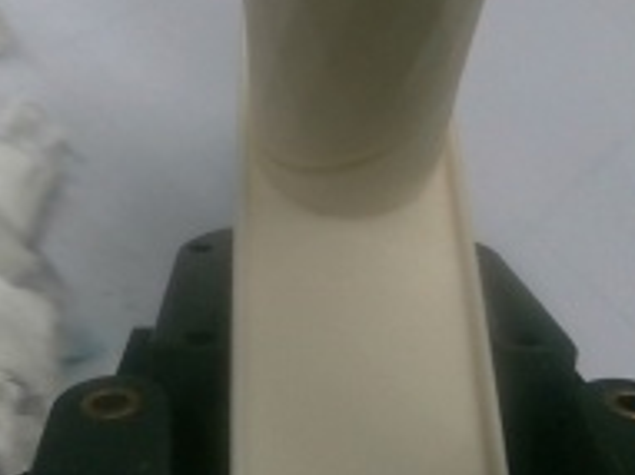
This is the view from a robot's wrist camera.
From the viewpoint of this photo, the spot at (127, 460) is 6 centimeters away.
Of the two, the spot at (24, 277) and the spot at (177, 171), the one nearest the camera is the spot at (24, 277).
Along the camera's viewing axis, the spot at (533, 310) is 9 centimeters out.
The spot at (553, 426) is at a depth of 8 centimeters.
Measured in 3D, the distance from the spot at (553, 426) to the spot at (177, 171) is 13 centimeters.
